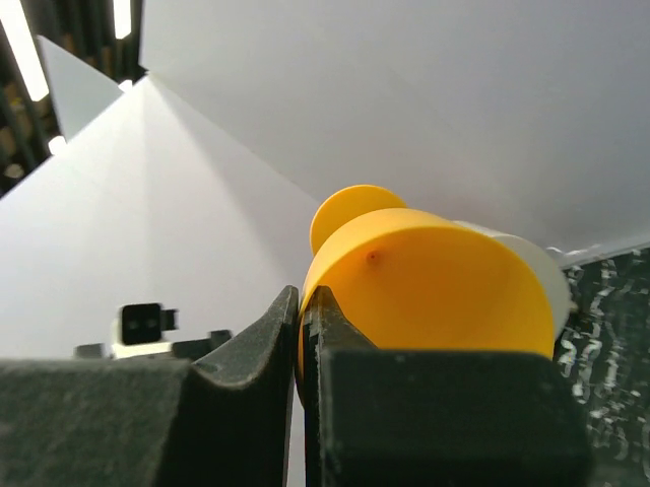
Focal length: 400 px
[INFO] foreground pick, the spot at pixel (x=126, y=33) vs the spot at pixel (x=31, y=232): spot at pixel (x=31, y=232)
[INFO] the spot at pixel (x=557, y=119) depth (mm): 590
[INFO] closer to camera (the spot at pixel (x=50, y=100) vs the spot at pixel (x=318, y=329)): spot at pixel (x=318, y=329)
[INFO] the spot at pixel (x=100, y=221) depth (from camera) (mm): 804
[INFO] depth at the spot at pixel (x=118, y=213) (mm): 822
